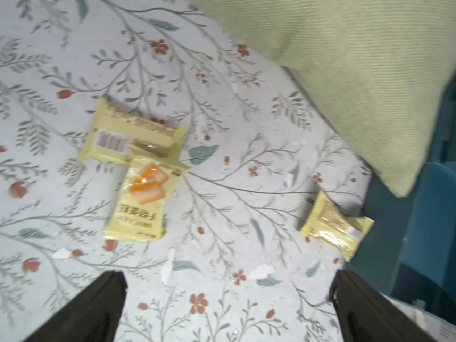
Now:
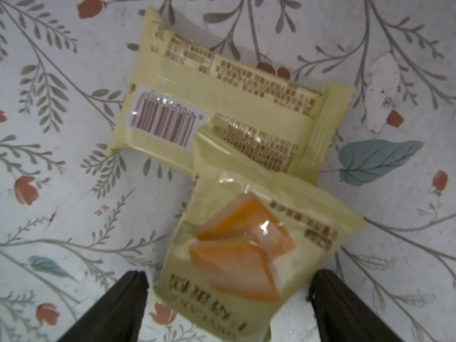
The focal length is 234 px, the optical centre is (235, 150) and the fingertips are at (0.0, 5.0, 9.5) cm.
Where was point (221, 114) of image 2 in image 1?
[137, 138]
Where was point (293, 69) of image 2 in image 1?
[165, 120]
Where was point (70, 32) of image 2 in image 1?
[52, 105]
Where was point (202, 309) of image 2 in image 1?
[135, 218]
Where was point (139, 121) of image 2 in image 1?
[100, 143]
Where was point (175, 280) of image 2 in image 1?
[122, 207]
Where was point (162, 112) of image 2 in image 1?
[110, 139]
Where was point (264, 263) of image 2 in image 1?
[159, 186]
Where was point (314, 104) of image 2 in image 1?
[173, 132]
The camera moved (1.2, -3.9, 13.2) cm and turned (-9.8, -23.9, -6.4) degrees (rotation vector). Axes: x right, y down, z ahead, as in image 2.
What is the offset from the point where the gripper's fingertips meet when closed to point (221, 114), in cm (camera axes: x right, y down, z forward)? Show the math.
Same point in image 1: (137, 138)
Lens distortion: small
With the camera's turn undone = (137, 138) rotated by (9.8, 23.9, 6.4) degrees = (243, 94)
Shift in x = 243 − 221 = 22 px
Pixels from centre = 243 − 235 = 8 px
Depth = (focal length × move right − pixels from centre × move ahead) / shift = (234 × 1.2 − 8 × 13.2) / 22 = (280.8 − 105.6) / 22 = 175.2 / 22 = 8.0 cm
Right of the camera = (x − centre x) × depth / focal length = (221 − 235) × 8.0 / 234 = -0.5 cm
Down from the camera = (y − centre y) × depth / focal length = (114 − 150) × 8.0 / 234 = -1.2 cm
Offset = (right, down, depth) − fingertips = (-0.5, -1.2, 8.0) − (0.0, 5.0, 9.5) = (-0.5, -6.2, -1.5) cm
Would closing now pinch that exact spot? no
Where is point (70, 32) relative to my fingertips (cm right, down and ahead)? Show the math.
Same point in image 1: (52, 105)
Lens distortion: small
With the camera's turn undone = (52, 105) rotated by (9.8, 23.9, 6.4) degrees = (178, 62)
Shift in x = 178 − 70 = 108 px
Pixels from centre = 178 − 235 = -57 px
Depth = (focal length × move right − pixels from centre × move ahead) / shift = (234 × 1.2 − (-57) × 13.2) / 108 = (280.8 − (-752.4)) / 108 = 1033.2 / 108 = 9.6 cm
Right of the camera ≈ -6.7 cm
Down from the camera ≈ -4.5 cm
Offset = (right, down, depth) − fingertips = (-6.7, -4.5, 9.6) − (0.0, 5.0, 9.5) = (-6.7, -9.5, 0.1) cm
Would closing now pinch that exact spot? no
